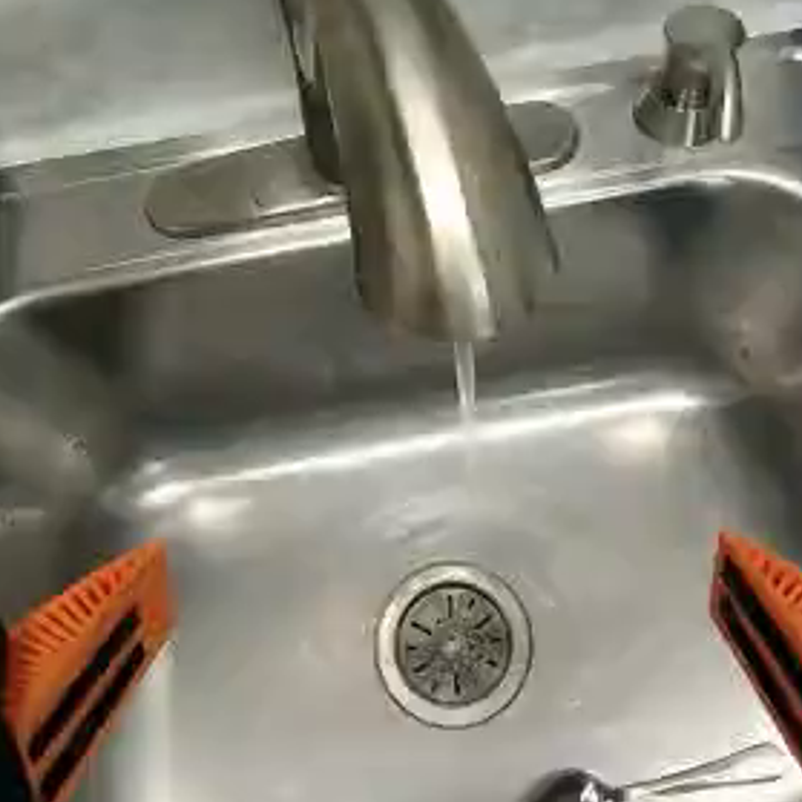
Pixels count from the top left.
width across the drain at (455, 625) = 0.111 meters
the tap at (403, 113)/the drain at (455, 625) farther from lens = the drain
